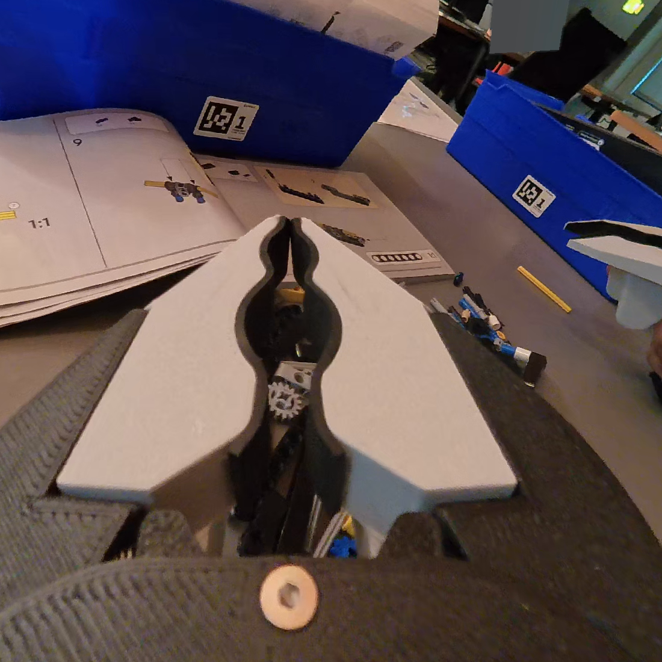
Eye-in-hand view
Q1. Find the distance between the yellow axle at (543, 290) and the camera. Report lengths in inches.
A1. 17.4 inches

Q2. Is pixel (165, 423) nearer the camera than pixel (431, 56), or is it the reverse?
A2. Pixel (165, 423)

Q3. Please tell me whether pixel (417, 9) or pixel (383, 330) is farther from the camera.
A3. Pixel (417, 9)

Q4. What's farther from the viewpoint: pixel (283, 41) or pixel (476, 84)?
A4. Pixel (476, 84)

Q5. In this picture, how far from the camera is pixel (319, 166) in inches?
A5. 15.3 inches

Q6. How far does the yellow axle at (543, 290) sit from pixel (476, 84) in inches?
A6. 99.4 inches

